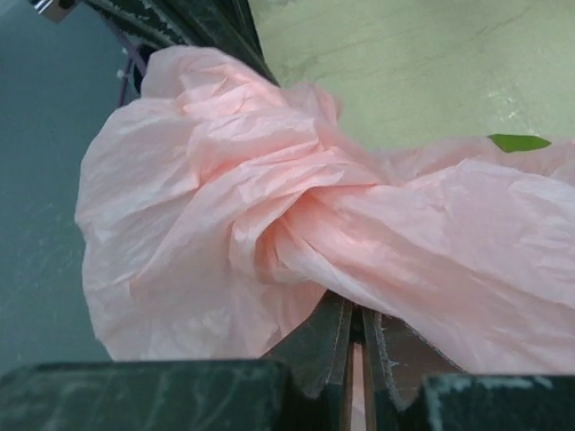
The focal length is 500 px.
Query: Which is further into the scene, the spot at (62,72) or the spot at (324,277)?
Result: the spot at (62,72)
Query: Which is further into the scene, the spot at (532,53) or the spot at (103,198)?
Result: the spot at (532,53)
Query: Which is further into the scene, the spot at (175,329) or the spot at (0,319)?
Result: the spot at (0,319)
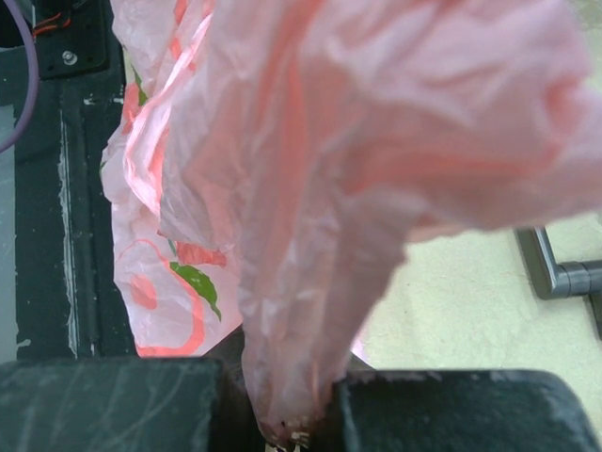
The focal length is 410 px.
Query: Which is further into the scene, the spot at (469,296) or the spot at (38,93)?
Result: the spot at (38,93)
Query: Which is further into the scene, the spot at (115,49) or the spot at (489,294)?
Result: the spot at (115,49)
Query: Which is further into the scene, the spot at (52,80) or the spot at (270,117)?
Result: the spot at (52,80)
